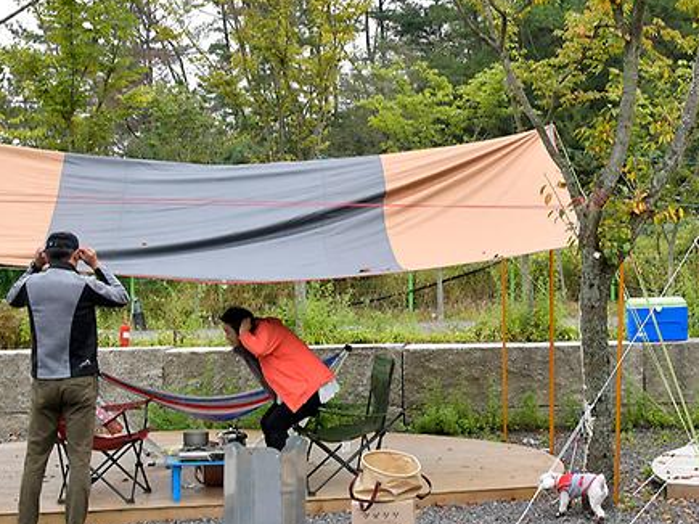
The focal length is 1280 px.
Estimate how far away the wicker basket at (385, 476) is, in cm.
576.6
